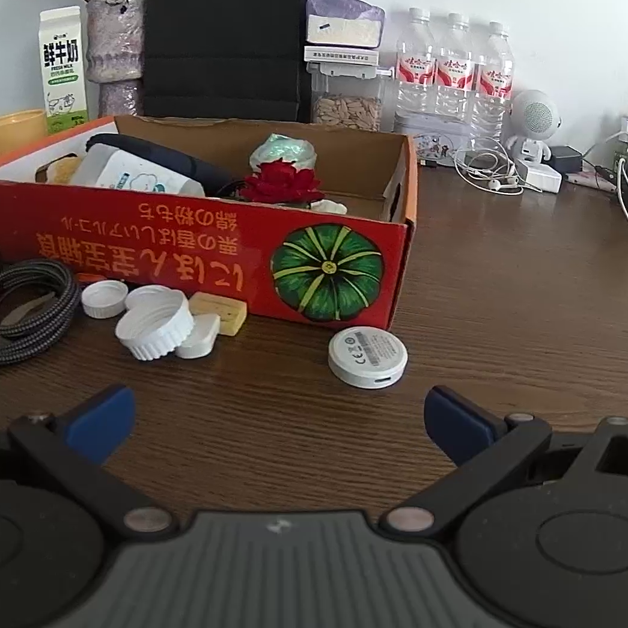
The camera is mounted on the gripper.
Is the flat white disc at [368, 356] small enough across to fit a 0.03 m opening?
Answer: no
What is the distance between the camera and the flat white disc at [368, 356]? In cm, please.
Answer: Depth: 22.0 cm.
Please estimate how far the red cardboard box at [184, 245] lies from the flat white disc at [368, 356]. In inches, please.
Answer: Somewhere around 4.6 in.
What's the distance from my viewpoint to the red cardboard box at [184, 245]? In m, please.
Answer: Its depth is about 0.248 m.
